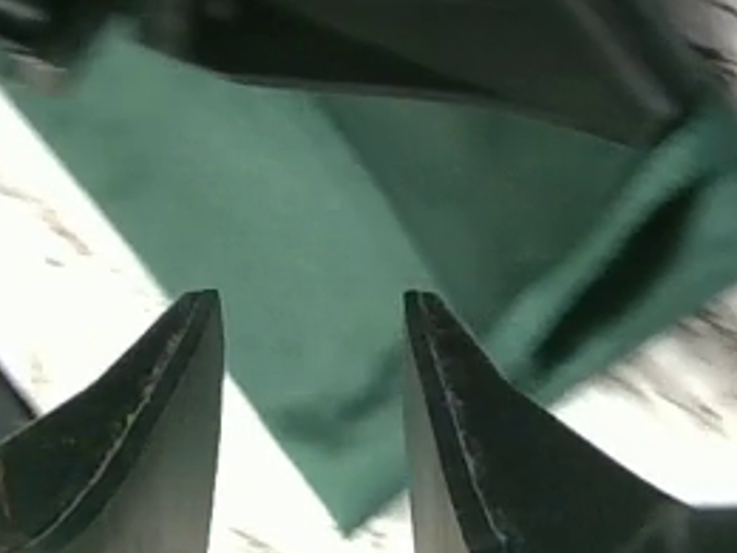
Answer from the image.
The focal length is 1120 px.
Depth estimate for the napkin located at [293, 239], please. 27.0 cm.
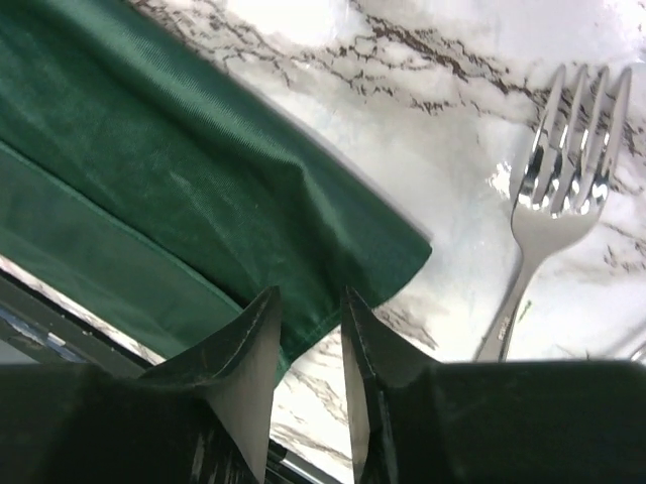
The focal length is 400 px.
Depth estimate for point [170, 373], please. 7.2 cm.
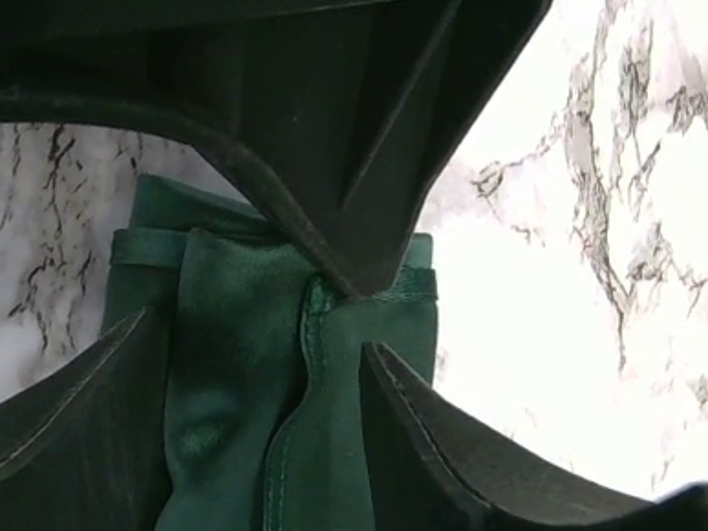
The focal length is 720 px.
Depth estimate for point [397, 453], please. 9.6 cm.
